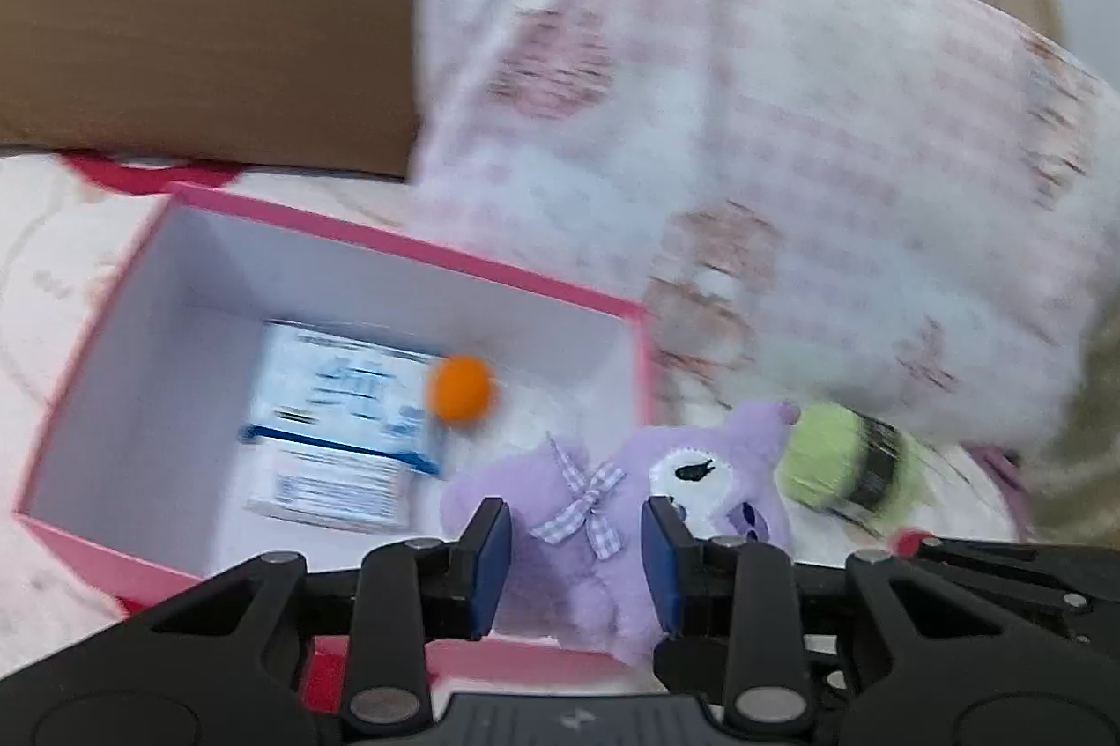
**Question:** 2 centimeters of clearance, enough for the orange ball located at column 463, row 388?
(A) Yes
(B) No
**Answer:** B

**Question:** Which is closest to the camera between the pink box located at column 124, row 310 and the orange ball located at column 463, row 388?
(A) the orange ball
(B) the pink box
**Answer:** B

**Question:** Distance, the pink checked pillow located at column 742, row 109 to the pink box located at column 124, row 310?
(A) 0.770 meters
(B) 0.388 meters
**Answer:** B

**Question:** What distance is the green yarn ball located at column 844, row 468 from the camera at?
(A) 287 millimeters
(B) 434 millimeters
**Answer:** B

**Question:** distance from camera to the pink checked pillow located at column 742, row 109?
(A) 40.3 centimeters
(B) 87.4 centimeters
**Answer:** A

